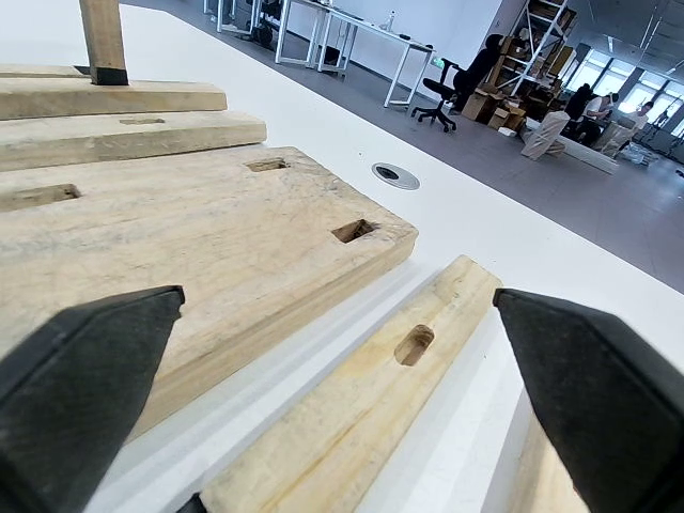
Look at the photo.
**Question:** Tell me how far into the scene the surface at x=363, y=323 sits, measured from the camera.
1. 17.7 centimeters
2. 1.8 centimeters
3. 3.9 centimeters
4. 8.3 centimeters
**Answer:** 1

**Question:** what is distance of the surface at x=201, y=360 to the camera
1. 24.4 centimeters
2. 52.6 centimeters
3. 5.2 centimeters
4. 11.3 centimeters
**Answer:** 4

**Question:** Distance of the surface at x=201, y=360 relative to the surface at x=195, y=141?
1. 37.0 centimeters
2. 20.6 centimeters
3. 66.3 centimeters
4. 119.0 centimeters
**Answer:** 2

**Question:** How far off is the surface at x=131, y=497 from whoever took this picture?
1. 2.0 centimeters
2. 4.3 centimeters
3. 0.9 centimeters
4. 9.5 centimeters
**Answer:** 4

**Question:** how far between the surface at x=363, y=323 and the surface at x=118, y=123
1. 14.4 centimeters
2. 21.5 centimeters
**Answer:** 2

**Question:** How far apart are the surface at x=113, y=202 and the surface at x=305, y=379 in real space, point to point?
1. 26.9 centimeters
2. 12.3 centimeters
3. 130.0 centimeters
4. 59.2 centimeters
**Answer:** 2

